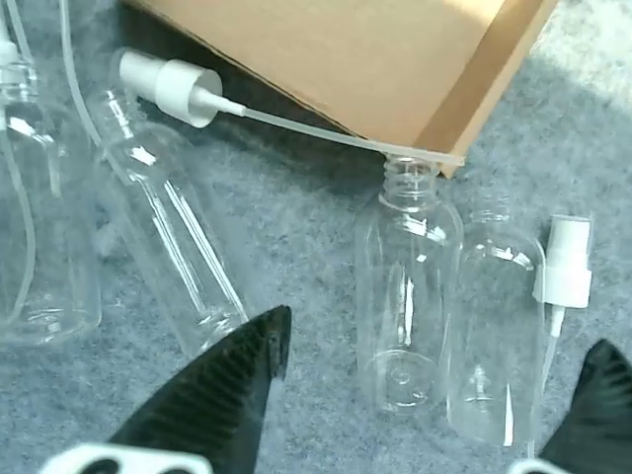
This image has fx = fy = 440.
the box @ <366, 59> to the spot at <369, 306> dist (inches)	4.5
depth to the box @ <366, 59> (inches)	7.8
the spot at <515, 116> depth from viewpoint (inches)	8.2
deeper object, the spot at <279, 362> vs the spot at <369, 306>	spot at <369, 306>
the spot at <118, 314> observed depth (inches)	8.4
sensor-to-spot at <267, 227> distance (inches)	8.3
